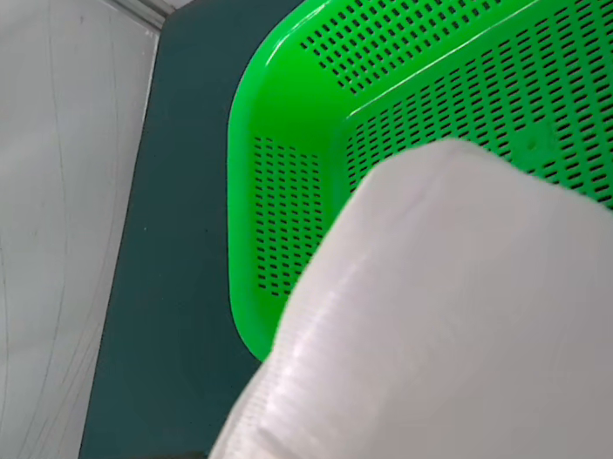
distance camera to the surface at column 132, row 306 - 699 millimetres
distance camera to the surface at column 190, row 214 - 682 millimetres
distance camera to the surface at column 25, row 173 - 696 millimetres
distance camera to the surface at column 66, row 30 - 755 millimetres
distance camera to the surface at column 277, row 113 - 531 millimetres
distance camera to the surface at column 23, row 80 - 703 millimetres
